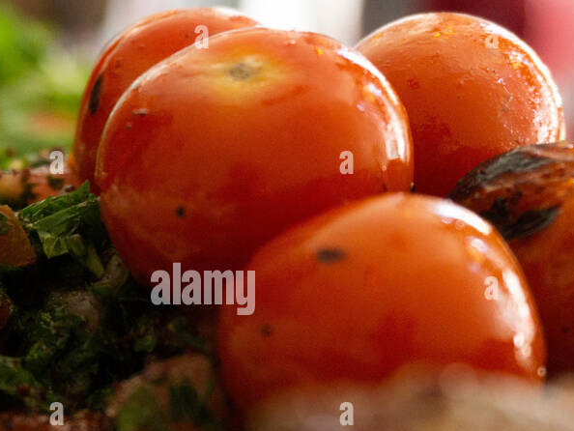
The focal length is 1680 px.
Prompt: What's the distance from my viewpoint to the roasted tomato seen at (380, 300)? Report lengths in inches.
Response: 6.2

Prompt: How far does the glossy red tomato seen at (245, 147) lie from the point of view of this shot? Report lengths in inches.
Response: 6.8

